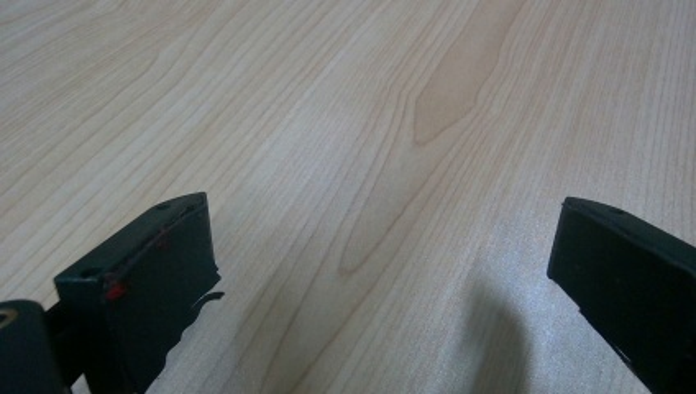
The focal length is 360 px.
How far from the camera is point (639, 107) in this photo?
0.146 metres

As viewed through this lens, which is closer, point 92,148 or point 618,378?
point 618,378

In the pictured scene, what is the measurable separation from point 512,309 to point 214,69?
0.155m

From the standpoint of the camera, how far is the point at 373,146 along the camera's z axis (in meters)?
0.138

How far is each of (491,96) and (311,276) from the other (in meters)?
0.107

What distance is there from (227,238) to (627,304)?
4.26 inches

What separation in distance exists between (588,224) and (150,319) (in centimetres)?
9.0

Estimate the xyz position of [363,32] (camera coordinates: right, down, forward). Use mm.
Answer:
(8, -81, 174)

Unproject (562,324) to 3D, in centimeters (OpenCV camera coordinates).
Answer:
(6.3, 3.7, 10.4)

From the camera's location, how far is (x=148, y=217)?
0.236ft

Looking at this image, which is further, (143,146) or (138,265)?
(143,146)

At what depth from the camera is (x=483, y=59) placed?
0.533 feet

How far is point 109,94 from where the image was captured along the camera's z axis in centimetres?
15.6

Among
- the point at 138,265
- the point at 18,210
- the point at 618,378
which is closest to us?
the point at 138,265

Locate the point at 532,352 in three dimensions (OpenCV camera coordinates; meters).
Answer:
(0.052, 0.044, 0.100)

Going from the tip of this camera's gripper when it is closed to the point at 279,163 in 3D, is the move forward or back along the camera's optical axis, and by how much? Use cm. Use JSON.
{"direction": "forward", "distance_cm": 2.2}

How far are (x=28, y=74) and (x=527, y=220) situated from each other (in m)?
0.223

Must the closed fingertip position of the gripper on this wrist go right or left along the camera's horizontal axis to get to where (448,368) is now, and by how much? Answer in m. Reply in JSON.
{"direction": "right", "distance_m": 0.018}

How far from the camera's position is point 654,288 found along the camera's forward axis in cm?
6.3

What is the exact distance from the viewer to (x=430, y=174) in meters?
0.131

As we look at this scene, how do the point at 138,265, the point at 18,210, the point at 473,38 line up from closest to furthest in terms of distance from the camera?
1. the point at 138,265
2. the point at 18,210
3. the point at 473,38

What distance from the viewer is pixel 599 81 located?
0.154 m

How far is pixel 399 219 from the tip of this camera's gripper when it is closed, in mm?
12

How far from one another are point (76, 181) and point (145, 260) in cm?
9.9

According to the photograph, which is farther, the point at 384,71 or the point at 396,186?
the point at 384,71

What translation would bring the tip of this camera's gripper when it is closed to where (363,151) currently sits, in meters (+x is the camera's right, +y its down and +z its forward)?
(-0.004, -0.025, 0.024)

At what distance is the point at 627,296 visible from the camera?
6.8 cm
